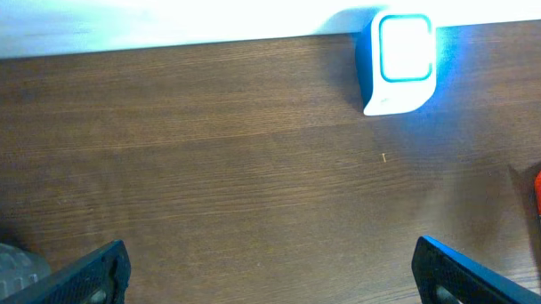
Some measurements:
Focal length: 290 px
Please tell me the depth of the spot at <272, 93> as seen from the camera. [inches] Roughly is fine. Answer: 17 inches.
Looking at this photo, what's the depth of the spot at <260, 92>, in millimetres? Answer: 428 millimetres.
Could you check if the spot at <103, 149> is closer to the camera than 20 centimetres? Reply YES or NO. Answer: NO.
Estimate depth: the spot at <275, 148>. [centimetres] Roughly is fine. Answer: 41 centimetres.
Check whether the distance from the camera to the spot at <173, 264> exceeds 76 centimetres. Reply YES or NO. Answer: NO.
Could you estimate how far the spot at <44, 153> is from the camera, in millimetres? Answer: 382 millimetres.
